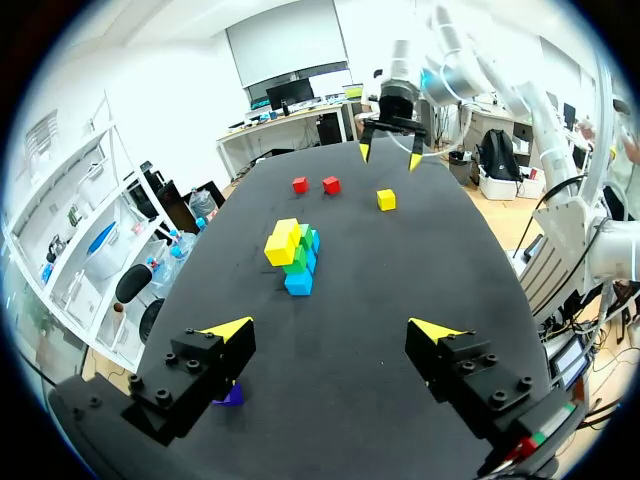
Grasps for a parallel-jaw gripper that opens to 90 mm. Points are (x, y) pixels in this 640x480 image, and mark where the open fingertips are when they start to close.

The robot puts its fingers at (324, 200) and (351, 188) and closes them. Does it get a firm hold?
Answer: No

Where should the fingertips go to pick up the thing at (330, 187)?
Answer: [[316, 193], [345, 183]]

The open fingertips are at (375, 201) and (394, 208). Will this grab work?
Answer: Yes

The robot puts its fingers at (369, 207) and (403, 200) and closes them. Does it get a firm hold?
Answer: Yes

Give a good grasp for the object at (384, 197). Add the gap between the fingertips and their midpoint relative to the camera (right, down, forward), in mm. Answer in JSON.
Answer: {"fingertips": [[374, 206], [398, 201]], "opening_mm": 53, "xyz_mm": [118, -85, 420]}

